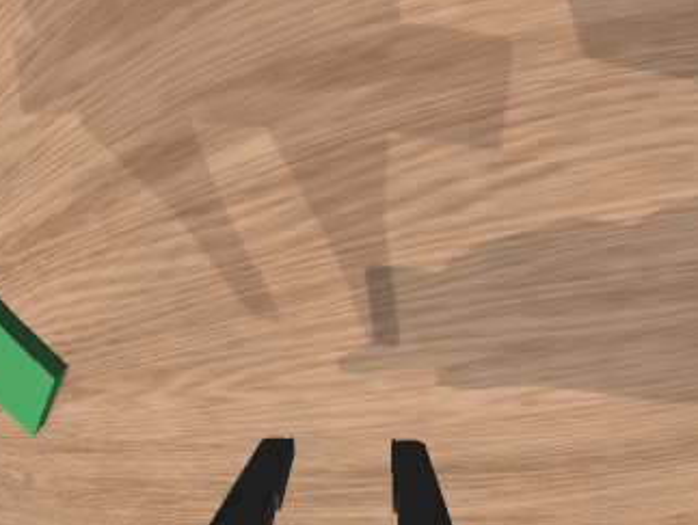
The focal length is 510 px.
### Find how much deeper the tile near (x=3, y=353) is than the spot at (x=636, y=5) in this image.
The tile near (x=3, y=353) sits 4.0in further back.

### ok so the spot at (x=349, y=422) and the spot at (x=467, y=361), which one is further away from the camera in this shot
The spot at (x=349, y=422) sits farther back.

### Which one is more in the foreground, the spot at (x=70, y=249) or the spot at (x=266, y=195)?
The nearer one is the spot at (x=266, y=195).

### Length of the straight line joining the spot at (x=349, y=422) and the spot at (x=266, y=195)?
Roughly 2.9in.

